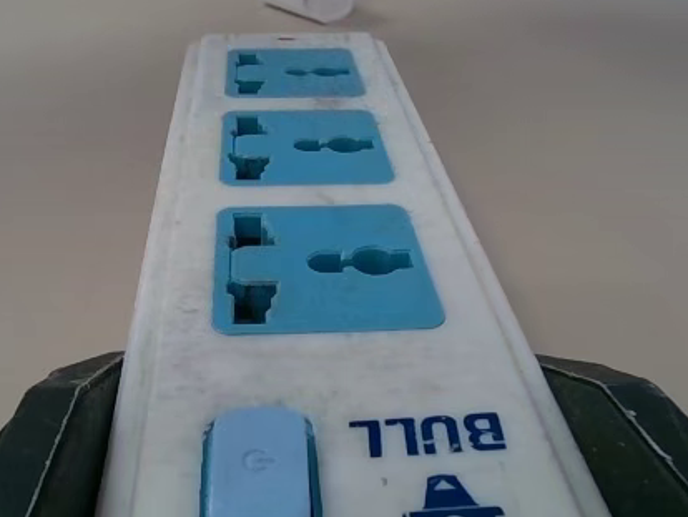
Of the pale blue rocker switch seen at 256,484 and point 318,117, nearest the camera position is the pale blue rocker switch seen at 256,484.
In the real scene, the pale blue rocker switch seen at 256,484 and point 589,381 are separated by 4.3 cm, point to point.
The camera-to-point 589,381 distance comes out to 8.2 cm.
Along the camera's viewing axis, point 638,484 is 6.9 cm out.
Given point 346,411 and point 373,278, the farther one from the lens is point 373,278.
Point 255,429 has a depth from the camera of 7.0 cm.
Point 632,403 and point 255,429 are 4.2 cm apart.
